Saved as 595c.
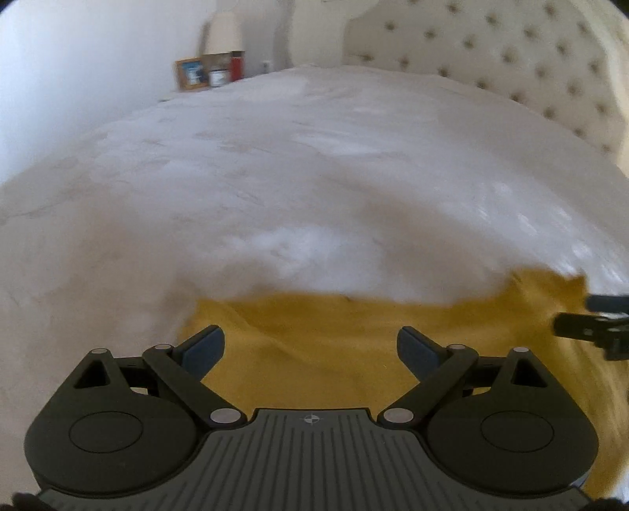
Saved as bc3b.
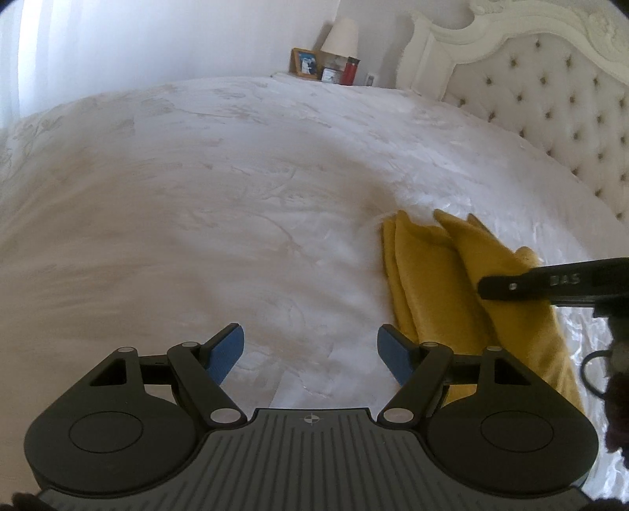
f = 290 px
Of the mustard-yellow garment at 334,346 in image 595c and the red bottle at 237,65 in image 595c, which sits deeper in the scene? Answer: red bottle
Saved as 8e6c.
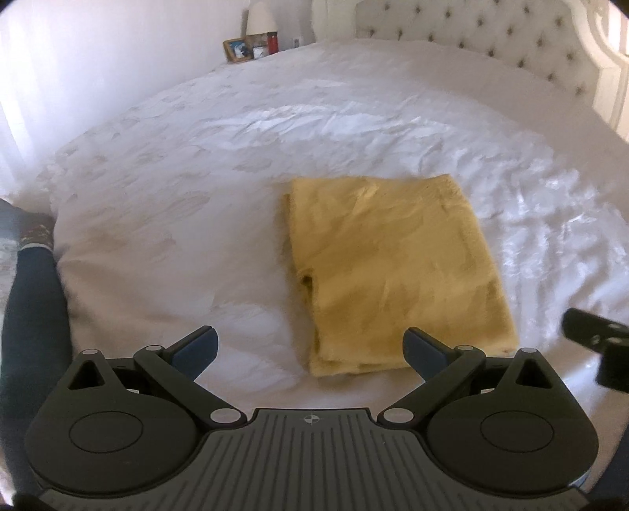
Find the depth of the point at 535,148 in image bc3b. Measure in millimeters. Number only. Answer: 828
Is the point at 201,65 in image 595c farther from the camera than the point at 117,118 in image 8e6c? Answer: Yes.
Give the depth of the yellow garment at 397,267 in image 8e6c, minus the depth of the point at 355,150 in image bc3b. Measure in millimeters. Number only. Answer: -179
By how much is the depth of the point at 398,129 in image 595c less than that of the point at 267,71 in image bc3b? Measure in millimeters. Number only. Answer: 640
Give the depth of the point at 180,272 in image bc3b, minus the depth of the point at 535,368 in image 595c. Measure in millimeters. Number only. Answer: 122
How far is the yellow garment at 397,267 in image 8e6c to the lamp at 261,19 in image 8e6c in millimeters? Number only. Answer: 1679
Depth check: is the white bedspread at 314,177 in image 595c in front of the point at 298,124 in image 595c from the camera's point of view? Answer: Yes.
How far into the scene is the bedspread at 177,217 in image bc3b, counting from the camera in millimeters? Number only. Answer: 229
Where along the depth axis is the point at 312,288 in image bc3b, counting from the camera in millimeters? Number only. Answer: 216
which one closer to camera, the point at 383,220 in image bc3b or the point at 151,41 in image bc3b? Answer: point at 383,220 in image bc3b
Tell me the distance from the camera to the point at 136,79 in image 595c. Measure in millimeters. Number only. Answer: 871
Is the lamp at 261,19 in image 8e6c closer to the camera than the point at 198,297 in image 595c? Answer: No.
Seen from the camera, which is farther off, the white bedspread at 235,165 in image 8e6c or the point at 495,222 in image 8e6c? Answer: white bedspread at 235,165 in image 8e6c
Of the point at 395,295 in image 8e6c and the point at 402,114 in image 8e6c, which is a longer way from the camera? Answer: point at 402,114 in image 8e6c
